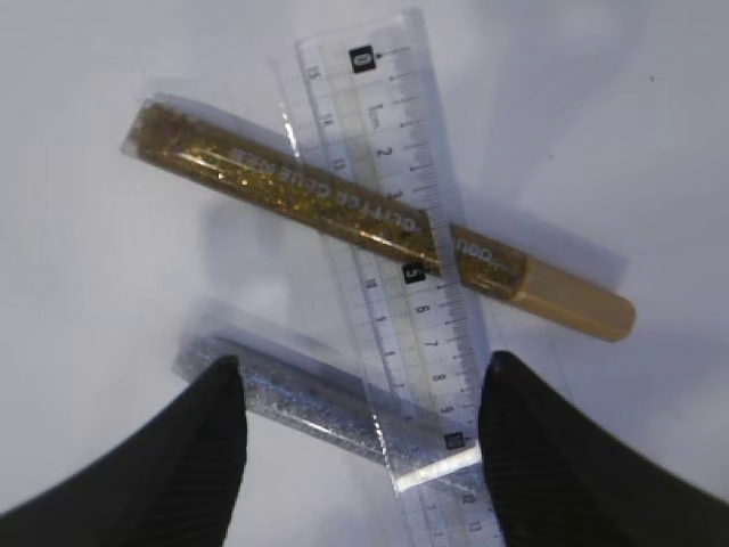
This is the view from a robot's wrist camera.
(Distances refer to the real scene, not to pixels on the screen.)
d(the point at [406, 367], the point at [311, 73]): 8.4 centimeters
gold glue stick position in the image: [343, 218]
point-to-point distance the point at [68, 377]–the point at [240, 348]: 5.2 centimeters
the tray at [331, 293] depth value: Not found
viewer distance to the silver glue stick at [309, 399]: 15.5 centimeters
